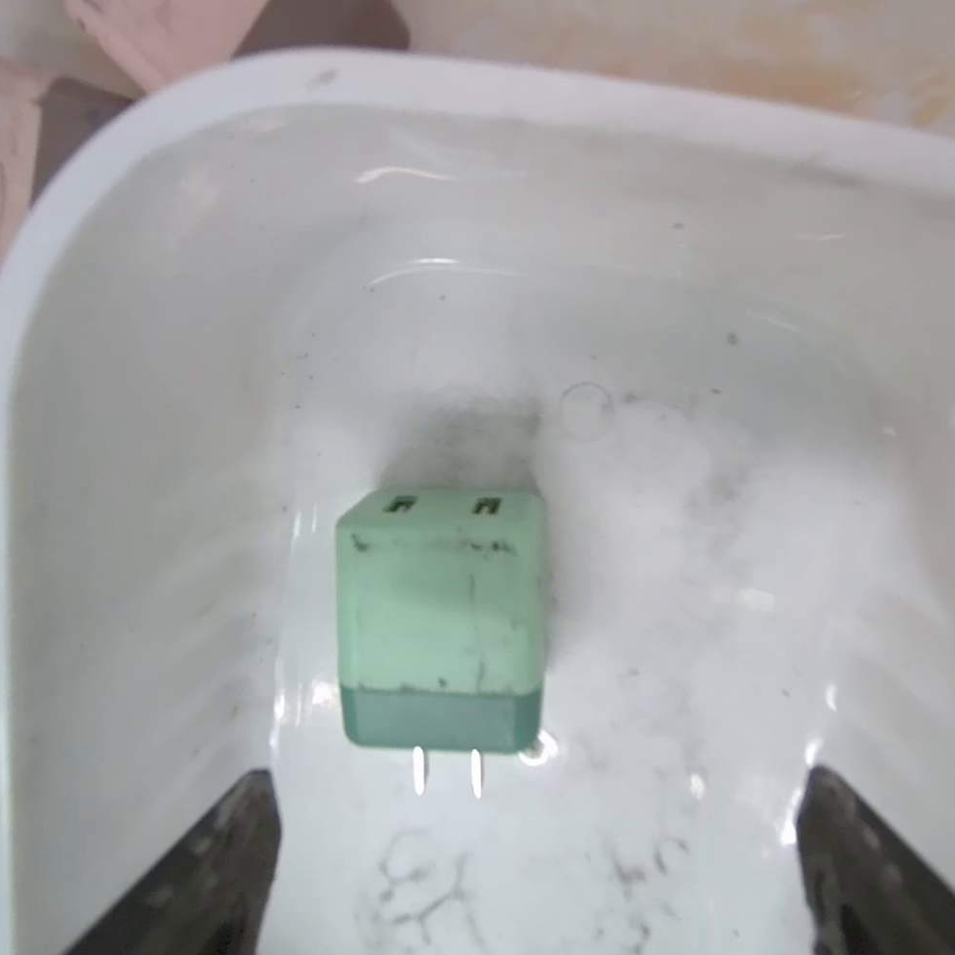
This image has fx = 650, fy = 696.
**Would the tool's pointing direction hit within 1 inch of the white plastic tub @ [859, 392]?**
No.

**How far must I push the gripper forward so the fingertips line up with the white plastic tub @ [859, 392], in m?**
0.069 meters along the approach axis.

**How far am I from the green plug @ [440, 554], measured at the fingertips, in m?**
The green plug @ [440, 554] is 0.047 meters away.

